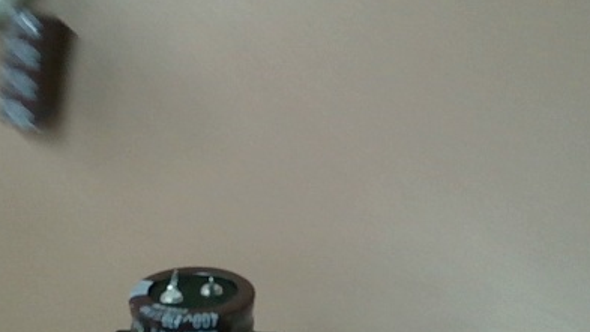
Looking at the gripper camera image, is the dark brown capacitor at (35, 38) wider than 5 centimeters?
no
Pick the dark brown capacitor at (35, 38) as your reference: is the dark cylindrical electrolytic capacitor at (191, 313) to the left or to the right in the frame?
right
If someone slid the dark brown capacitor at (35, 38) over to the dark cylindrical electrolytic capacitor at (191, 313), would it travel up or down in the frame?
down
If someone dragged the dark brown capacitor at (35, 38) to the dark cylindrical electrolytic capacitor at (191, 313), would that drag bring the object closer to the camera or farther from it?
closer
